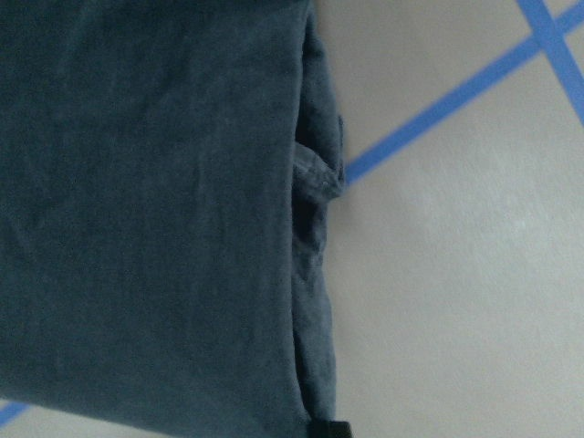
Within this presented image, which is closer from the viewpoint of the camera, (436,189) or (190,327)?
(190,327)

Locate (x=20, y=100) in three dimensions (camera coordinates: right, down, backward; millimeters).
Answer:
(-129, -56, -200)

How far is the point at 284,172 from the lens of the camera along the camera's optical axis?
0.18 meters

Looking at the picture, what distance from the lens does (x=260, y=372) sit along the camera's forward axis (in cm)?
17.6

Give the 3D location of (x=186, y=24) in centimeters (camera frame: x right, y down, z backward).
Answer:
(-4.8, -8.7, -18.9)

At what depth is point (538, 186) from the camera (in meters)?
0.21

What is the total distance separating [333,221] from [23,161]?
154 millimetres

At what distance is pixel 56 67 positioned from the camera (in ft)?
0.65

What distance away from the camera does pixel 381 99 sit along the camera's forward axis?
0.20 meters

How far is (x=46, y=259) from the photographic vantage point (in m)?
0.20

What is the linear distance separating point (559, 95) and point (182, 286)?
19.9 cm

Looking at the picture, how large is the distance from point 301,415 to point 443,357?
112 mm

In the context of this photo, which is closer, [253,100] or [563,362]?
[253,100]

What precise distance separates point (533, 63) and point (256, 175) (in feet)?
0.46

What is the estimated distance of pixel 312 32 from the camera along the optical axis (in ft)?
0.62

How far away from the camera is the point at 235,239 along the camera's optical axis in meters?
0.19

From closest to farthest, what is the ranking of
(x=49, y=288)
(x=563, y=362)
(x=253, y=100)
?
(x=253, y=100) < (x=49, y=288) < (x=563, y=362)

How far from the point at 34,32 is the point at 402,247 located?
0.21 m

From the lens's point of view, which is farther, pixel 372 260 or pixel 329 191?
pixel 372 260

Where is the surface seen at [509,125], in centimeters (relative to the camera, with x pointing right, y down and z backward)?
(10.5, -4.5, -20.4)

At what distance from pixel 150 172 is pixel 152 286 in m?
0.05

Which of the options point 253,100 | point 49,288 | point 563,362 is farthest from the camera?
point 563,362

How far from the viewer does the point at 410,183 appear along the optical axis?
21.2cm
